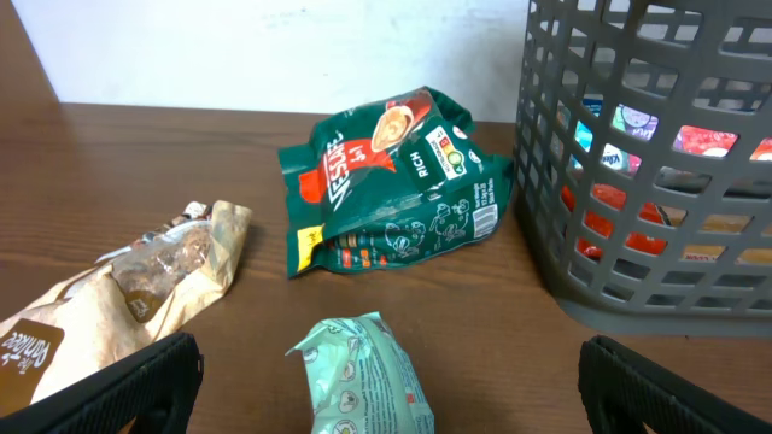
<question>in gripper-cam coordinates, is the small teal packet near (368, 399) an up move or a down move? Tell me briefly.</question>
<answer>Down, in its own frame.</answer>
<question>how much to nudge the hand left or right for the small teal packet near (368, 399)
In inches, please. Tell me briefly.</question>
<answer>Estimate: 0.4 inches to the left.</answer>
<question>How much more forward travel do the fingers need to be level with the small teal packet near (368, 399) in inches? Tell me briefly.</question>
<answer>2.7 inches in the pointing direction.</answer>
